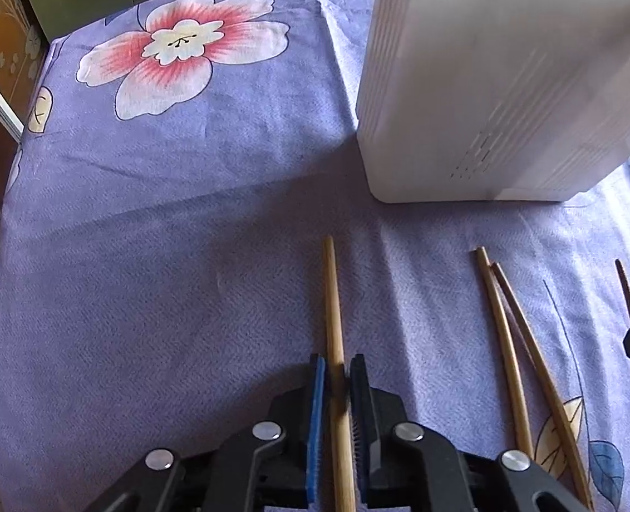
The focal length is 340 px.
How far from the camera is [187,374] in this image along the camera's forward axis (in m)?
0.123

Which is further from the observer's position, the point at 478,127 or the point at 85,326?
the point at 85,326

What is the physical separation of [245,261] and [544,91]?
0.429 ft

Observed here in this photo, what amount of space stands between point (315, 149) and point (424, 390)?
12.3cm

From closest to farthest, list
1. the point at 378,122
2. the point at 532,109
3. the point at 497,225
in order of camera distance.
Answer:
the point at 532,109 → the point at 378,122 → the point at 497,225

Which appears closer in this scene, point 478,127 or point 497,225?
point 478,127

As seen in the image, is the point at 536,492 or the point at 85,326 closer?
the point at 536,492

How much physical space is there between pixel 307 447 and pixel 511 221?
0.488ft

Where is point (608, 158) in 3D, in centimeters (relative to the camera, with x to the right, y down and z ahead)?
(14.1, -5.2, 11.6)

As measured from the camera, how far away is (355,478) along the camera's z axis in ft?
0.362

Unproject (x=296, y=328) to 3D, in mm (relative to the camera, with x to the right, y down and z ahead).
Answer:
(-7, 29, 133)

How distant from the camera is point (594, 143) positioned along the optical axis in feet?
0.346

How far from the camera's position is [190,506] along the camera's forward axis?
6.0 centimetres

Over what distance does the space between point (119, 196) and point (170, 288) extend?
61mm

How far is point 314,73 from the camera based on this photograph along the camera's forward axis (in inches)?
7.52

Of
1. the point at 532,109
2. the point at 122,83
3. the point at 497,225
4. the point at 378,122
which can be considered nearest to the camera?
the point at 532,109

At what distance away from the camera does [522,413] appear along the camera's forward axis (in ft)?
0.386

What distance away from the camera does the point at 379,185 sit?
14.5 centimetres

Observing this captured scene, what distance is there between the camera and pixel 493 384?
12.6cm

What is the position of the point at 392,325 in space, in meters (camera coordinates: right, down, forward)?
(0.031, 0.028, 0.134)

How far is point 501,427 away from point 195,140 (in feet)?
0.668

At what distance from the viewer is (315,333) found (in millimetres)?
133
